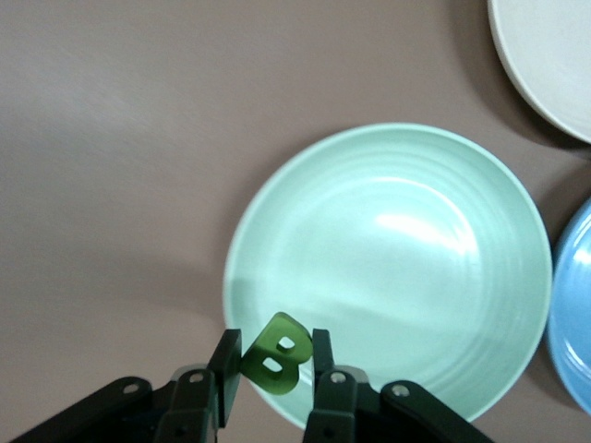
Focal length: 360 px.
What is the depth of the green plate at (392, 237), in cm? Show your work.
Physical size: about 19.1 cm
Opposite edges: (249, 205), (547, 306)
Apparent size = sqrt((547 - 249)^2 + (306 - 205)^2) = 315 px
Depth = focal length * physical size / apparent size = 360 * 19.1 / 315 = 21.8 cm
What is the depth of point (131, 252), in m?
0.22
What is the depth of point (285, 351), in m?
0.15
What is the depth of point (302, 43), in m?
0.22
